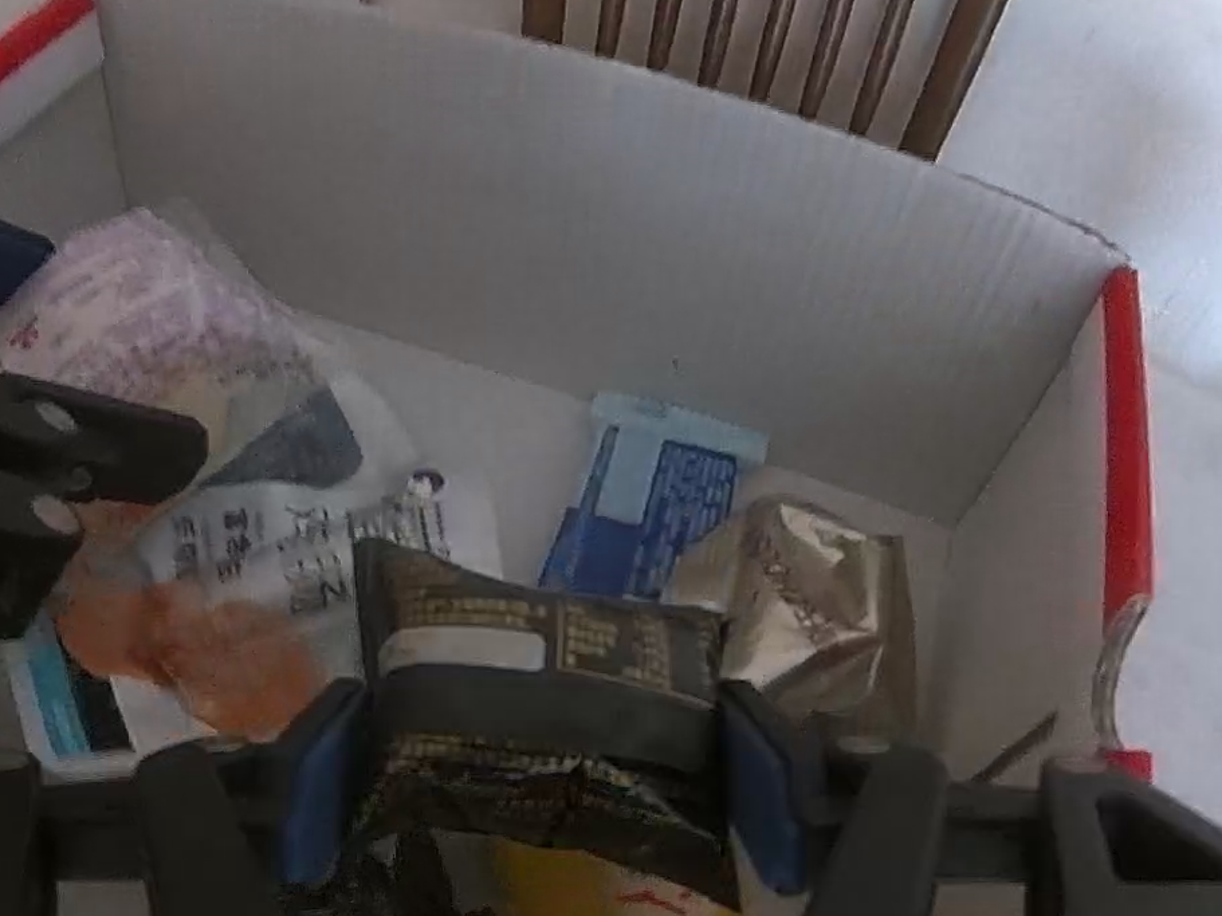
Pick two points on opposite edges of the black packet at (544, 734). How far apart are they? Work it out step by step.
Real size: about 3.4 cm
Edge pixels: (524, 843), (571, 592)
Size in pixels = sqrt((571 - 524)^2 + (843 - 592)^2) = 255 px
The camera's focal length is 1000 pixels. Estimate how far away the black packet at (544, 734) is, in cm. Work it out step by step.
Depth = focal length * real size / size in pixels = 1000 * 3.4 / 255 = 13.3 cm
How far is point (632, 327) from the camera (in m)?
0.265
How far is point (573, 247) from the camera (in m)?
0.251
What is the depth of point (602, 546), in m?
0.248
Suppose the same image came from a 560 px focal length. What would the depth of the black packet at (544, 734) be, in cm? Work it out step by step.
Depth = focal length * real size / size in pixels = 560 * 3.4 / 255 = 7.5 cm
